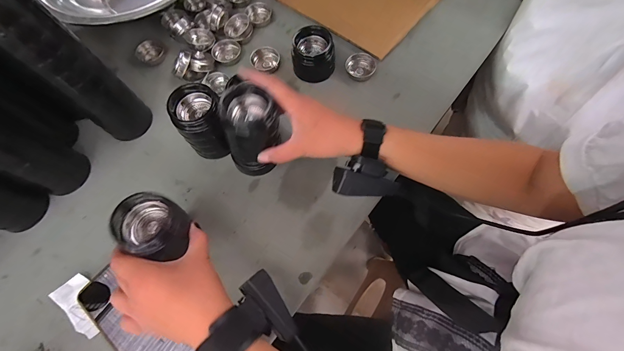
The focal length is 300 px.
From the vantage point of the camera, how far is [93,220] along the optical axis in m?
0.397

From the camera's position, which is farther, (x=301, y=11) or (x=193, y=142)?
(x=301, y=11)

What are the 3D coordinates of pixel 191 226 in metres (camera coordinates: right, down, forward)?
(-0.130, 0.055, 0.329)

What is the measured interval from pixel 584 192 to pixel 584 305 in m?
0.120

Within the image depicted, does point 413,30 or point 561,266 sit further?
point 413,30

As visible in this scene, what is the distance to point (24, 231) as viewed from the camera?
0.394m

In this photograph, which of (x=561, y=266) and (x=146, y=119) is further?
(x=146, y=119)

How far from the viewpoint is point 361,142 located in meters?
0.336

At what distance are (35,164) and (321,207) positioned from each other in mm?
348

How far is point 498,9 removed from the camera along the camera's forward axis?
0.486m

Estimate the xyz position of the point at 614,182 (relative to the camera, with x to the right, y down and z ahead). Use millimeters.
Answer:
(233, 5, 233)

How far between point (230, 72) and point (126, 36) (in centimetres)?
19.2

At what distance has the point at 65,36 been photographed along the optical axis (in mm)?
317

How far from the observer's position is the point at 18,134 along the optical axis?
342 millimetres

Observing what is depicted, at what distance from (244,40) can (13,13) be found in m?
0.283

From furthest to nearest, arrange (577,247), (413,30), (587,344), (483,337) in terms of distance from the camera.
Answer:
(413,30)
(483,337)
(577,247)
(587,344)

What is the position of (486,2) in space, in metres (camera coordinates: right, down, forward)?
(0.285, -0.283, 0.496)

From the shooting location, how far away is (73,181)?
1.348 ft

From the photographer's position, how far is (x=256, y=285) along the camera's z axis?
0.305m

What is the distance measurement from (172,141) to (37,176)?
0.158m

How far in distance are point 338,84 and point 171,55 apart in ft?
0.898

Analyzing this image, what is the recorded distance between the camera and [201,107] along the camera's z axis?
1.230 ft

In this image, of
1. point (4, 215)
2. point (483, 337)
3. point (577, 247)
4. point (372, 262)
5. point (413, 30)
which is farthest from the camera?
point (372, 262)
